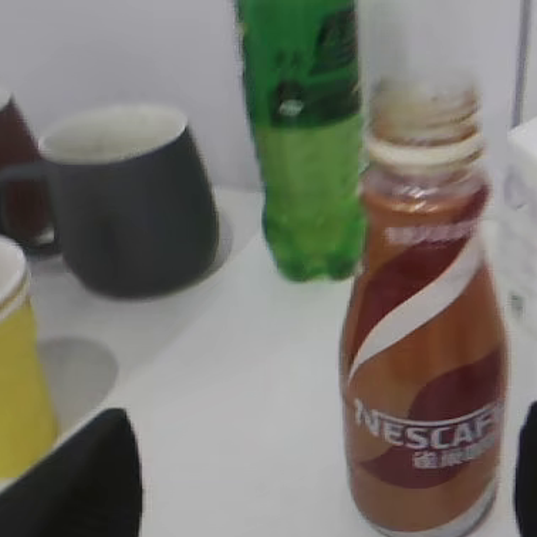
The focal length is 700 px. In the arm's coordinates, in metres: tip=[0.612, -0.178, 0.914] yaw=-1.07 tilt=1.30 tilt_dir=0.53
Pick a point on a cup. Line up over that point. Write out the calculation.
Cup: pixel (134, 219)
Where the gripper would land: below the image
Error right in the image ≈ -0.123 m
Error up in the image ≈ 0.281 m
Image right, in the arm's axes = (cos(yaw), sin(yaw)) = (cos(-1.07), sin(-1.07)) = (0.480, -0.877)
Image up, in the arm's axes = (-sin(yaw), cos(yaw)) = (0.877, 0.480)
Move = error right * image right + error up * image up = -0.123 * (0.480, -0.877) + 0.281 * (0.877, 0.480) = (0.187, 0.243) m
Target = tip + move = (0.612, -0.178) + (0.187, 0.243) = (0.799, 0.065) m
Distance to move = sqrt(0.187^2 + 0.243^2) = 0.307 m
Lined up before moving (within 0.02 m)? 0.307 >= 0.02, so no
